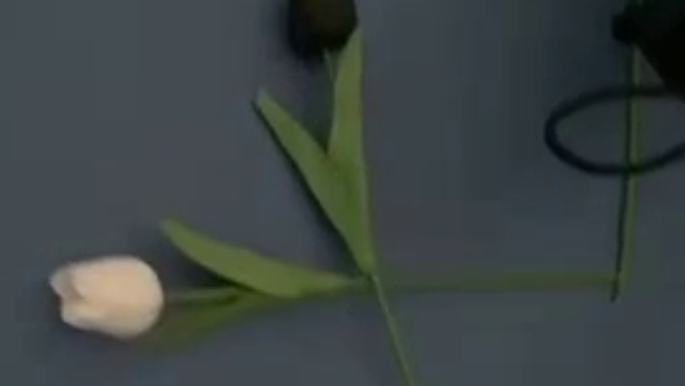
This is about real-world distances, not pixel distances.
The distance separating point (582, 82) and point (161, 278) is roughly 30.2 cm.
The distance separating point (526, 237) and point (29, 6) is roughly 29.7 cm.
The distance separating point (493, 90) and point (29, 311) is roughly 29.7 cm.
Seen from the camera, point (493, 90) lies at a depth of 50.9 cm.
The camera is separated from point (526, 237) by 49.5 cm.
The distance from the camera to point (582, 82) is 54.7 cm.
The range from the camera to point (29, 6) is 37.6 cm.
